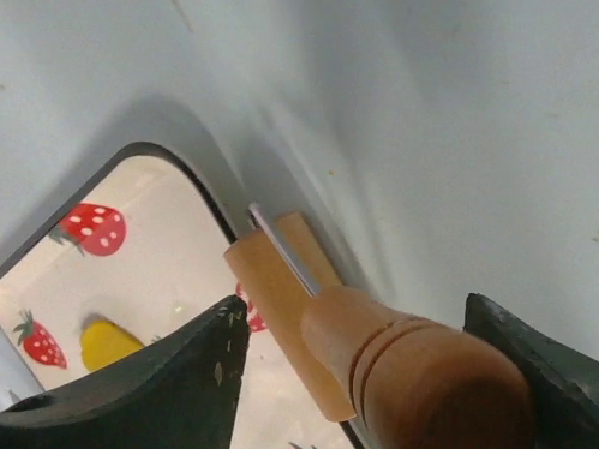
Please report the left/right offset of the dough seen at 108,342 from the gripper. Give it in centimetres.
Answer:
left: 19.0 centimetres
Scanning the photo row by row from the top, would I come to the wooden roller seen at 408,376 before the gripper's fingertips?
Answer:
no
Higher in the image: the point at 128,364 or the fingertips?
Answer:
the fingertips
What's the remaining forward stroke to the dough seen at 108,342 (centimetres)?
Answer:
~11.0 centimetres
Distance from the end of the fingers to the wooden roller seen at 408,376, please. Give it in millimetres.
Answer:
~64 millimetres
